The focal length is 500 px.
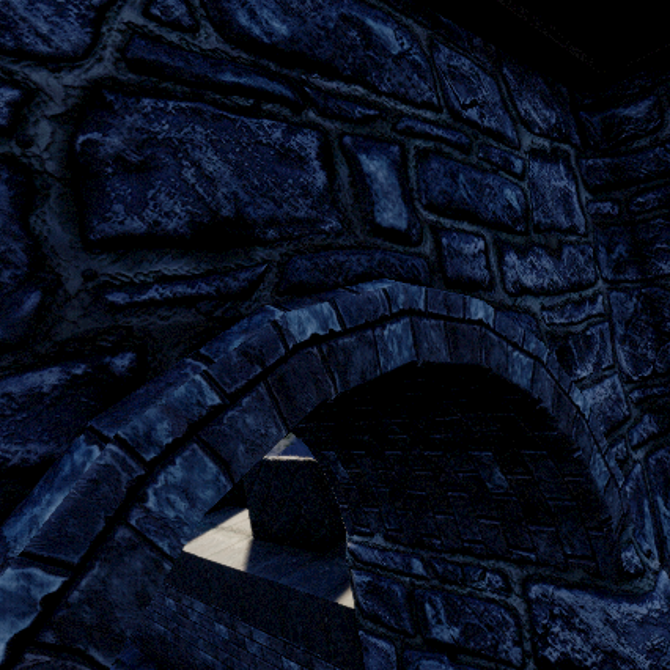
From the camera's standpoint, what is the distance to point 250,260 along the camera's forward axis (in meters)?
1.49

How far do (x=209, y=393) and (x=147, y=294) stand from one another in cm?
30

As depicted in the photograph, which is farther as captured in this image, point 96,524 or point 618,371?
point 618,371

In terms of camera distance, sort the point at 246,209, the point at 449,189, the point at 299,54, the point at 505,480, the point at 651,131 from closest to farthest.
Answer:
the point at 246,209 → the point at 299,54 → the point at 449,189 → the point at 505,480 → the point at 651,131

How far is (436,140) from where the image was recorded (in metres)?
2.28

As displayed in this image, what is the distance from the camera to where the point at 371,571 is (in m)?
4.04

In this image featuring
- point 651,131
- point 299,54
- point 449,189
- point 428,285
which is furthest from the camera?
point 651,131

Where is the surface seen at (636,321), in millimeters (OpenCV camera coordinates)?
(2193, -112, 3613)

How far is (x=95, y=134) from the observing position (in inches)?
48.5

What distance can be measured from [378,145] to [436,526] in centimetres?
259

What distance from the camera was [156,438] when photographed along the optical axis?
45.0 inches

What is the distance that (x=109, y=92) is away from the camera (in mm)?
1270

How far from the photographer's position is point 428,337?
1.85 metres

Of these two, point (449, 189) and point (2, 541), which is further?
point (449, 189)

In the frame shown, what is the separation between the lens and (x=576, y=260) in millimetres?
3169

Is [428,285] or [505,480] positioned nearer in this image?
[428,285]

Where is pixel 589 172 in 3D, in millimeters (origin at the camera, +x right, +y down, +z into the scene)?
(1892, -1222, 3610)

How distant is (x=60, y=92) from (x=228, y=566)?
552 cm

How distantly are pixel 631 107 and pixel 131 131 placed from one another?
151 inches

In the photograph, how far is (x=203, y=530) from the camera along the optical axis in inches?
283

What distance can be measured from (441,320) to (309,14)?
127 cm

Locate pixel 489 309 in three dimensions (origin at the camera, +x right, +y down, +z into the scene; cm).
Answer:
(68, -12, 217)

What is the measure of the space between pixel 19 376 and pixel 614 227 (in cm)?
385
